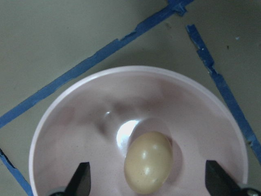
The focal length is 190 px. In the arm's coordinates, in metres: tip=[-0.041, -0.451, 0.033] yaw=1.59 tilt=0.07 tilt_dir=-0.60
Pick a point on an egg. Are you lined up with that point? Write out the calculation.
Egg: pixel (148, 161)
Going straight down, the gripper lands at: (146, 166)
Error right in the picture ≈ 0.001 m
Error up in the picture ≈ 0.006 m
Picture right, in the arm's axes = (cos(yaw), sin(yaw)) = (cos(1.59), sin(1.59)) = (-0.019, 1.000)
Picture up, in the arm's axes = (-sin(yaw), cos(yaw)) = (-1.000, -0.019)
Move = error right × picture right + error up × picture up = 0.001 × (-0.019, 1.000) + 0.006 × (-1.000, -0.019) = (-0.006, 0.001) m
New position = tip + move = (-0.041, -0.451) + (-0.006, 0.001) = (-0.047, -0.450) m
Length of the move = √((-0.006)² + 0.001²) = 0.006 m
Lined up (within 0.02 m)? 0.006 < 0.02, so yes
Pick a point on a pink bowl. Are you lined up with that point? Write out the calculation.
Pink bowl: pixel (81, 122)
Going straight down, the gripper lands at: (146, 166)
Error right in the picture ≈ -0.058 m
Error up in the picture ≈ 0.034 m
Picture right, in the arm's axes = (cos(yaw), sin(yaw)) = (cos(1.59), sin(1.59)) = (-0.019, 1.000)
Picture up, in the arm's axes = (-sin(yaw), cos(yaw)) = (-1.000, -0.019)
Move = error right × picture right + error up × picture up = -0.058 × (-0.019, 1.000) + 0.034 × (-1.000, -0.019) = (-0.033, -0.059) m
New position = tip + move = (-0.041, -0.451) + (-0.033, -0.059) = (-0.074, -0.510) m
Length of the move = √((-0.033)² + (-0.059)²) = 0.068 m
Lined up (within 0.02 m)? 0.068 ≥ 0.02, so no
